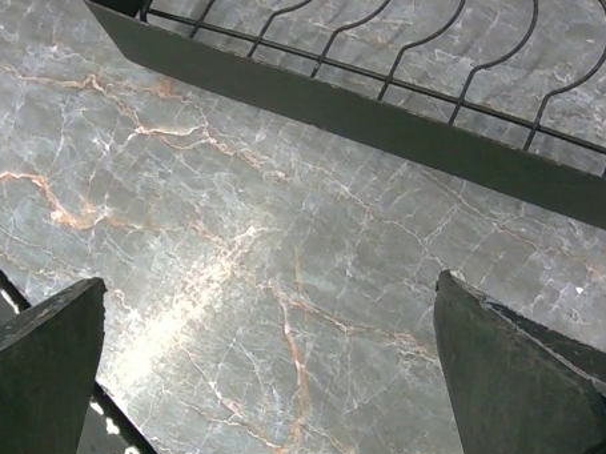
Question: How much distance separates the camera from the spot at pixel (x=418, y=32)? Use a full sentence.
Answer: The distance from the camera to the spot at pixel (x=418, y=32) is 31.1 cm.

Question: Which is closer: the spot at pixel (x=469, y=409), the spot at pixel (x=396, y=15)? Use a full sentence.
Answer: The spot at pixel (x=469, y=409) and the spot at pixel (x=396, y=15) differ in depth, and the closer of them is the spot at pixel (x=469, y=409).

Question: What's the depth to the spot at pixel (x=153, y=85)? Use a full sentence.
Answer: Judging by eye, the spot at pixel (x=153, y=85) is 32.3 cm from the camera.

